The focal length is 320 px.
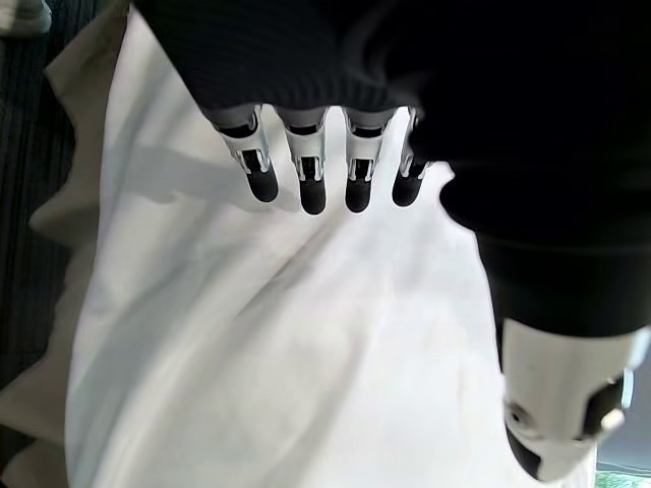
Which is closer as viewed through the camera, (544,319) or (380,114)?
(544,319)

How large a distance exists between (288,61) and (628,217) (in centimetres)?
6.6

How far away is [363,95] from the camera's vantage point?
0.071m

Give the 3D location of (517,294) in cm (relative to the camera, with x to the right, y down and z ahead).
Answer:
(3.8, 0.7, 6.5)

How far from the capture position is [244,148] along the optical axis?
0.132 meters

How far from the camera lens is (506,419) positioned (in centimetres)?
8.5

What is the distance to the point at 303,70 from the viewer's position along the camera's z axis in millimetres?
66

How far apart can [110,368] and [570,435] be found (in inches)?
7.61

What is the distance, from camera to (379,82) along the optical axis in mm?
63

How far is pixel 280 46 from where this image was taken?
0.062m

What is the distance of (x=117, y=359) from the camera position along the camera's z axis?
167 millimetres

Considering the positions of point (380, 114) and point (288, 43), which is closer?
point (288, 43)

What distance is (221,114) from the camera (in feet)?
0.320

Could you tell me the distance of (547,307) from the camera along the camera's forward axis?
6.2 cm

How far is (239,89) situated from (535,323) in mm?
83

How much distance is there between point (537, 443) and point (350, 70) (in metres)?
0.096

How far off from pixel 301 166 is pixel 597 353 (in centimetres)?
13.1

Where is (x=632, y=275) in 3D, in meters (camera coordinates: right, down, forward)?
(0.050, 0.002, 0.054)

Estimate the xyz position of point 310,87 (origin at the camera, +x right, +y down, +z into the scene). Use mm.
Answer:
(-5, -39, 71)

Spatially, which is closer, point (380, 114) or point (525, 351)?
point (525, 351)
